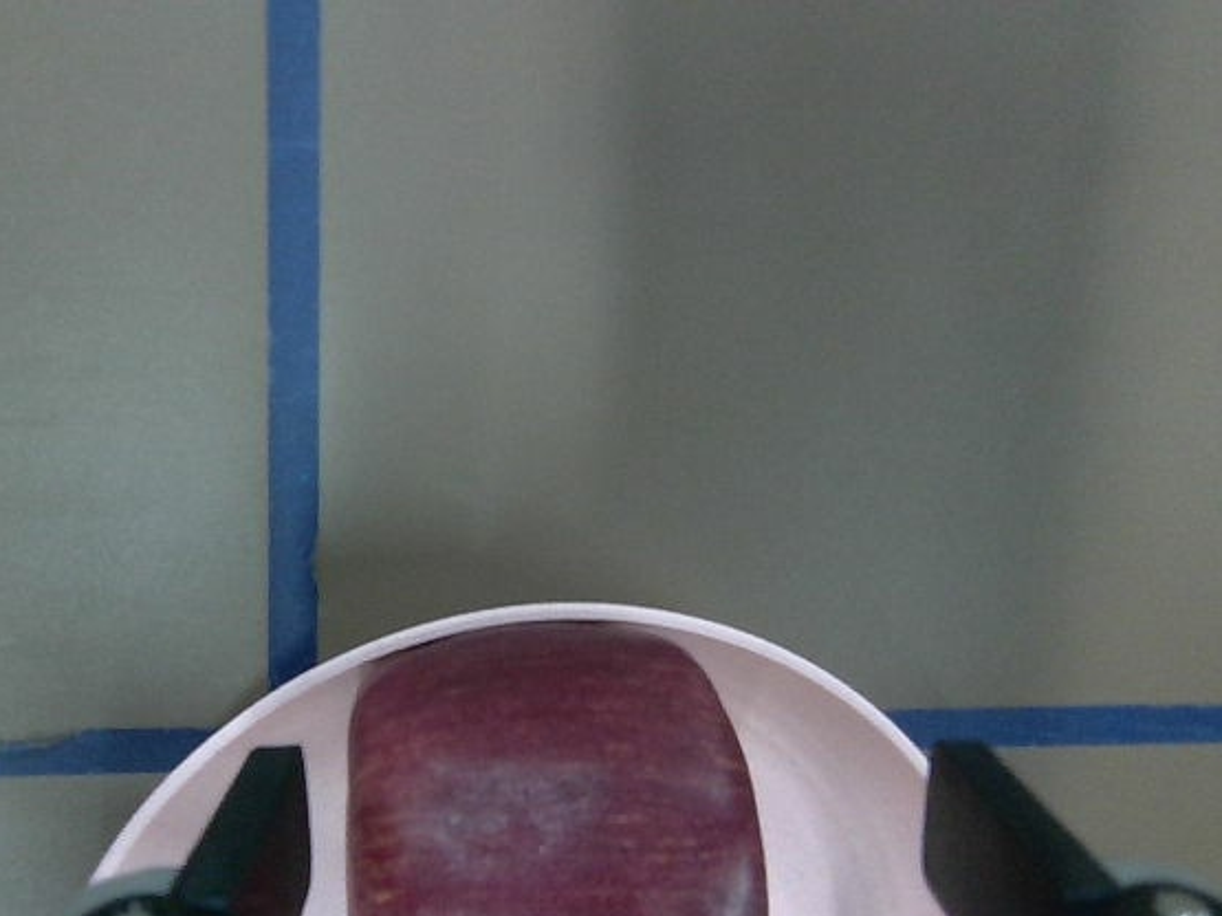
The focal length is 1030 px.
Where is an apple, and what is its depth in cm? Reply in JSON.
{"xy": [558, 870], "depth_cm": 14.5}
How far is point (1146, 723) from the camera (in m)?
0.246
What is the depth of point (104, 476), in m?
0.201
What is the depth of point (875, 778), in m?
0.215
